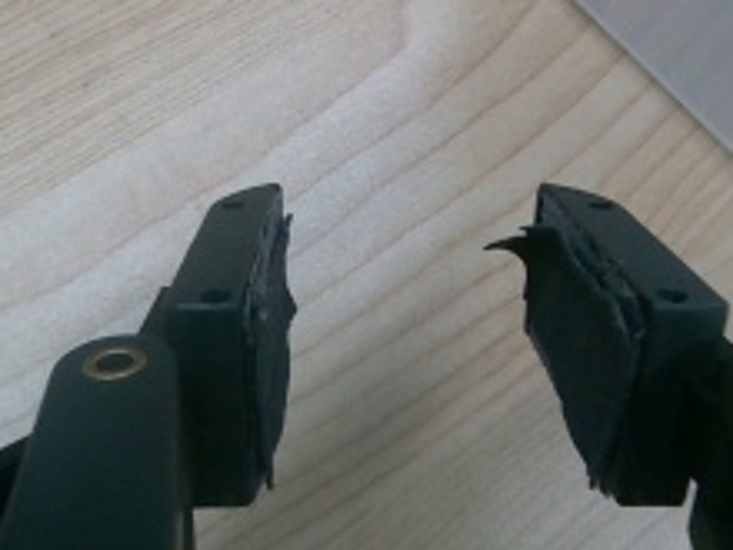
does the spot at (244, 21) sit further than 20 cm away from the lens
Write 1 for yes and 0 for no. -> 0
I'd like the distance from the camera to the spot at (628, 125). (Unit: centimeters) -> 15.2
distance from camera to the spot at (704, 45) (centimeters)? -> 15.9
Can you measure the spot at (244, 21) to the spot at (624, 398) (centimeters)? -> 11.8
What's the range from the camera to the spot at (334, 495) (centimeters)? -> 12.5
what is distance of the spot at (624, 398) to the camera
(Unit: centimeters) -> 8.1
